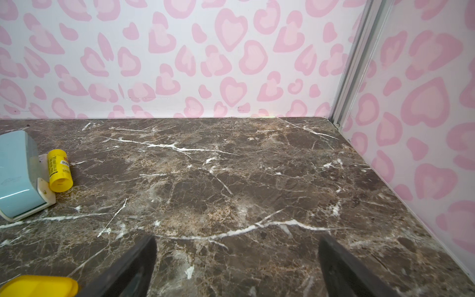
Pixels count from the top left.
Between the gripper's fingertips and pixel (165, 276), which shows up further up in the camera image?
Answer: the gripper's fingertips
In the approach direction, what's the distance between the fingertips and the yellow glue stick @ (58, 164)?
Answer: about 17.0 centimetres
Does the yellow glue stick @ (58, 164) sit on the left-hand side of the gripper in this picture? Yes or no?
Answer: yes
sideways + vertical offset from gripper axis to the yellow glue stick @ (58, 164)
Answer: 29.5 centimetres left, then 5.6 centimetres down
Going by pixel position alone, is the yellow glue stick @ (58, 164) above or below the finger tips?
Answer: above
